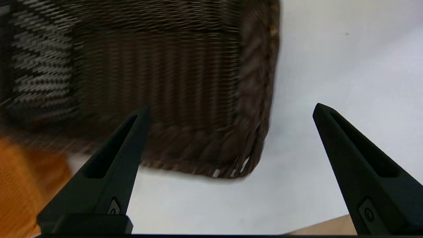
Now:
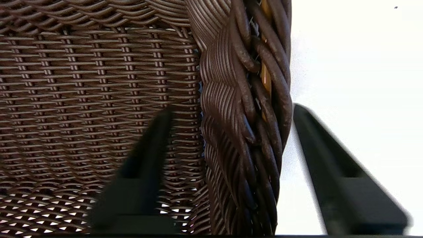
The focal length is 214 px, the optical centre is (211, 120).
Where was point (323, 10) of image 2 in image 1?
[307, 37]
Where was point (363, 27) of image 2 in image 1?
[333, 49]
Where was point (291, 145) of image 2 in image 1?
[287, 125]
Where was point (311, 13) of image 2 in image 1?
[300, 39]
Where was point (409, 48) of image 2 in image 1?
[363, 64]
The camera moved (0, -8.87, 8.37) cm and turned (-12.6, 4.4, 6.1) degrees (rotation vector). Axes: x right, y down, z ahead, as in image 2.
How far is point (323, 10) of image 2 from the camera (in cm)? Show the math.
In image 1: (307, 37)
Lens distortion: small
Corrected for the turn = (307, 37) rotated by (12.6, -4.4, -6.1) degrees = (286, -30)
Shift in y = -30 - 10 = -40 px
Pixels from centre = -30 - 120 = -150 px
Depth = (focal length × move down - pixels from centre × move ahead) / shift = (214 × (-8.87) - (-150) × 8.37) / (-40) = (-1898.18 - (-1255.5)) / (-40) = -642.68 / (-40) = 16.1 cm
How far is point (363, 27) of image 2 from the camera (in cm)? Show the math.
In image 1: (333, 49)
Lens distortion: small
Corrected for the turn = (333, 49) rotated by (12.6, -4.4, -6.1) degrees = (313, -17)
Shift in x = 313 - 363 = -50 px
Pixels from centre = 313 - 211 = 102 px
Depth = (focal length × move right - pixels from centre × move ahead) / shift = (214 × 0 - 102 × 8.37) / (-50) = (0 - 853.74) / (-50) = -853.74 / (-50) = 17.1 cm
